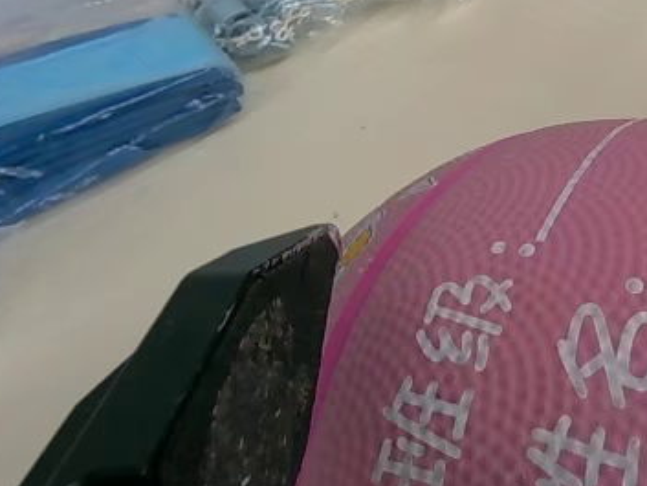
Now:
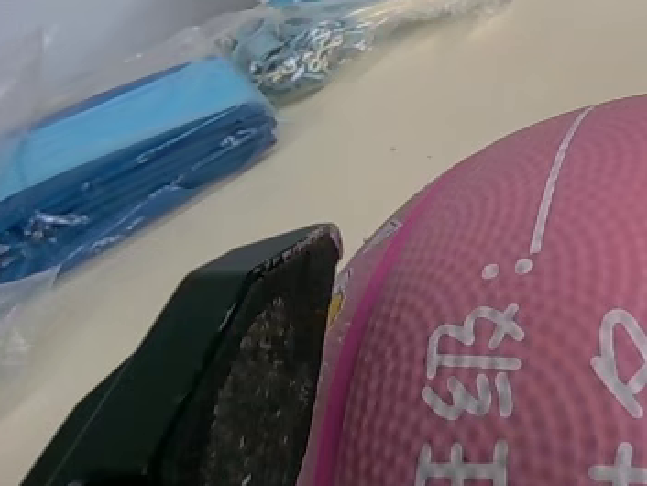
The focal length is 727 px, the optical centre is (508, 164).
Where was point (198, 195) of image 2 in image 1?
[156, 157]
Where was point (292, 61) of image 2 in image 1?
[259, 28]
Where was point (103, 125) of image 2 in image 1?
[57, 76]
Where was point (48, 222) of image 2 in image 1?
out of view
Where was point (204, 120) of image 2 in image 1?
[168, 80]
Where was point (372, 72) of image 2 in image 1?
[341, 47]
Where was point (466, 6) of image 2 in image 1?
out of view
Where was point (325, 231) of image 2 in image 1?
on the gripper
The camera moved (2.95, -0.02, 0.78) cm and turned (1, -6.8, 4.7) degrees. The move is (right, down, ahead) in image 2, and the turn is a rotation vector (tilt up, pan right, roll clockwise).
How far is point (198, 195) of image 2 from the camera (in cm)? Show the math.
Match in image 1: (156, 157)
Lens distortion: small
Corrected for the turn = (156, 157) rotated by (-1, 6.8, -4.7) degrees = (258, 194)
Disparity in x = 258 - 198 = 60 px
Pixels from centre = 258 - 508 = -250 px
Depth = (focal length × move right - pixels from centre × move ahead) / disparity = (727 × 2.95 - (-250) × 0.78) / 60 = (2144.65 - (-195)) / 60 = 2339.65 / 60 = 39.0 cm
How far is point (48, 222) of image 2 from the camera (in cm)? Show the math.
Match in image 1: out of view, so can't triangulate
Estimated depth ≈ 35.7 cm
